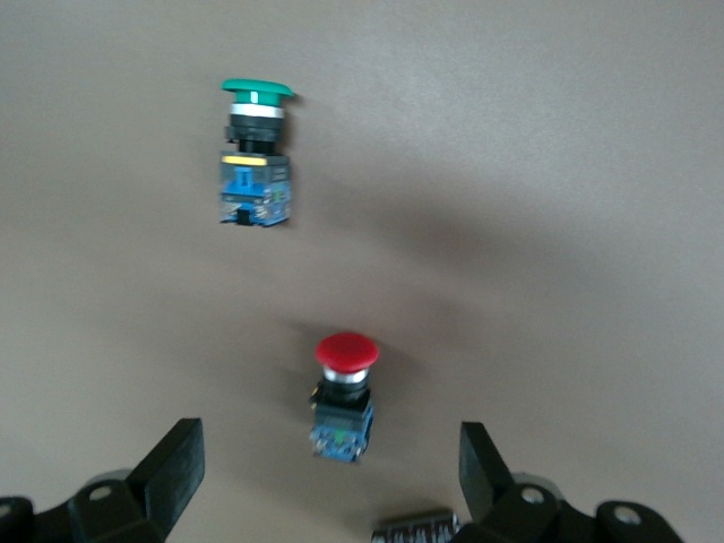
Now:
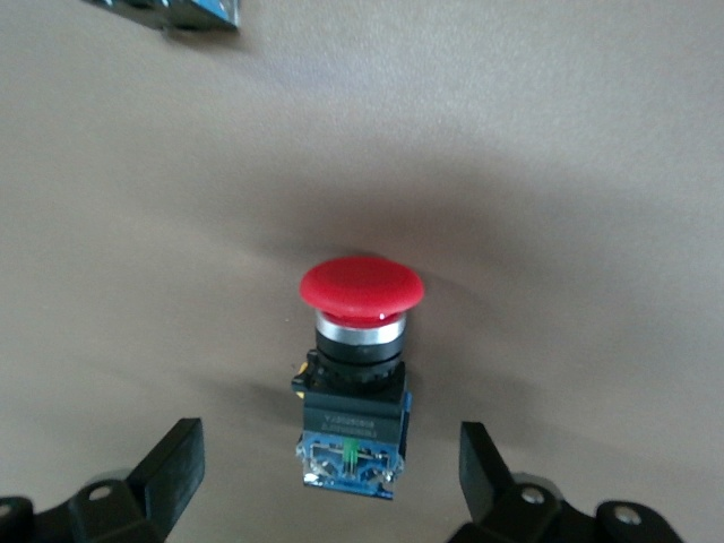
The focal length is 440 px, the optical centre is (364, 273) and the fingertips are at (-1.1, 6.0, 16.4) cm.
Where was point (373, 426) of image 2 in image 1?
[350, 424]
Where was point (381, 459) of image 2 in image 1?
[355, 442]
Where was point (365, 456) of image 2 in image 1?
[346, 440]
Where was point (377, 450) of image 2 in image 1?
[353, 437]
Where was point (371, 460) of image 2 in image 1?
[349, 442]
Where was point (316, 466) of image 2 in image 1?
[319, 445]
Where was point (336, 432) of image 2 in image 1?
[331, 427]
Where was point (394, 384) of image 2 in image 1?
[362, 402]
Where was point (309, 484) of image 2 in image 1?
[315, 455]
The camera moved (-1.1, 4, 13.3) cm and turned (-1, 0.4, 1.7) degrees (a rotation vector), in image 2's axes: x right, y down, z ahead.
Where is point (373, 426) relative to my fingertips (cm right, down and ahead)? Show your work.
Match in image 1: (350, 424)
Lens distortion: small, but there's too little parallax to triangulate reliably
Depth by eye: about 14.2 cm
Right of the camera = (x - centre x) * depth / focal length = (373 - 364) * 14.2 / 440 = 0.3 cm
Down from the camera = (y - centre y) * depth / focal length = (426 - 273) * 14.2 / 440 = 4.9 cm
From the fingertips = (right, down, depth) - fingertips = (0.3, 4.9, 14.2) - (-1.1, 6.0, 16.4) = (1.4, -1.1, -2.2) cm
If I closed now, would that point be between the fingertips? maybe
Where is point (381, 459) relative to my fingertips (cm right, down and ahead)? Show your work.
Match in image 1: (355, 442)
Lens distortion: small
Corrected for the turn = (355, 442) rotated by (1, -0.4, -1.7) degrees = (357, 434)
Parallax in y = 434 - 459 = -25 px
Pixels from centre = 434 - 273 = 161 px
Depth = (focal length * move down - pixels from centre * move ahead) / parallax = (440 * 4 - 161 * 13.3) / (-25) = (1760 - 2141.3) / (-25) = -381.3 / (-25) = 15.3 cm
Right of the camera = (x - centre x) * depth / focal length = (381 - 364) * 15.3 / 440 = 0.6 cm
Down from the camera = (y - centre y) * depth / focal length = (459 - 273) * 15.3 / 440 = 6.5 cm
From the fingertips = (right, down, depth) - fingertips = (0.6, 6.5, 15.3) - (-1.1, 6.0, 16.4) = (1.7, 0.5, -1.1) cm
If I closed now, would that point be between the fingertips? yes
